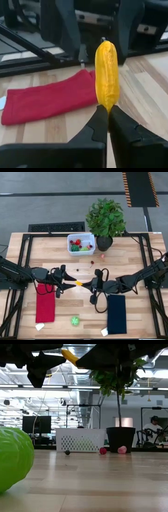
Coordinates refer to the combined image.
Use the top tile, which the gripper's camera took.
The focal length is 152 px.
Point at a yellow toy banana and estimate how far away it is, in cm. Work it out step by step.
Position in the image: (107, 77)
Endpoints: (95, 78), (118, 77)
Span in pixels = √((118 - 95)² + (78 - 77)²) = 23 px
Actual span ≈ 1.6 cm
Distance = focal length × actual span / span in pixels = 152 × 1.6 / 23 = 10.6 cm
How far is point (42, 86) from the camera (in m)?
0.422
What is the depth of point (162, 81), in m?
0.430
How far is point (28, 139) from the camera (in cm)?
30.4
